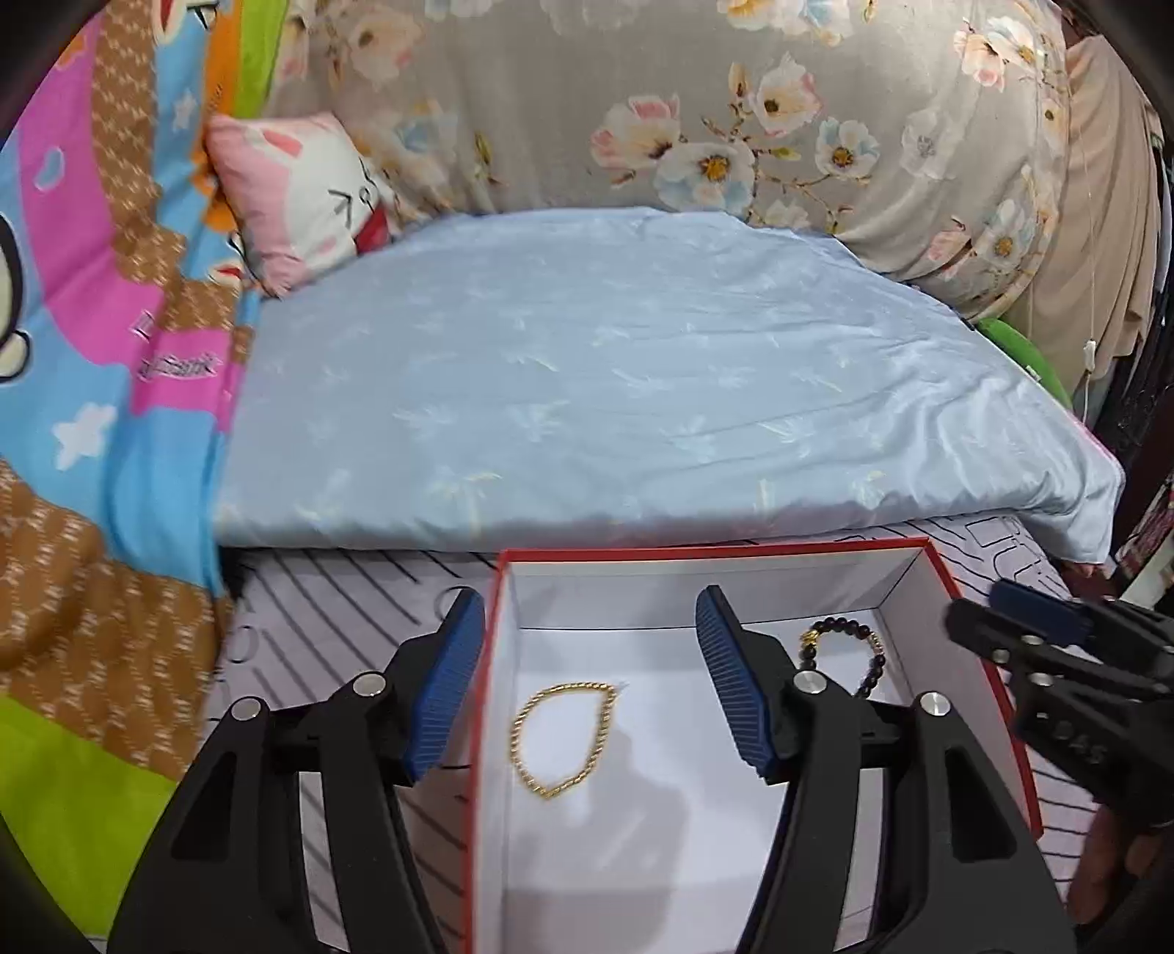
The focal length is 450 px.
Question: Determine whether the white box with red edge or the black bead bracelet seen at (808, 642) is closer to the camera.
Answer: The white box with red edge is nearer.

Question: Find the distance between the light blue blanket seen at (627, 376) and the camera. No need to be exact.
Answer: It's 36 centimetres away.

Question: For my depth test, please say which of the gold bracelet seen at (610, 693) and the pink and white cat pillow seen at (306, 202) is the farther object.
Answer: The more distant is the pink and white cat pillow.

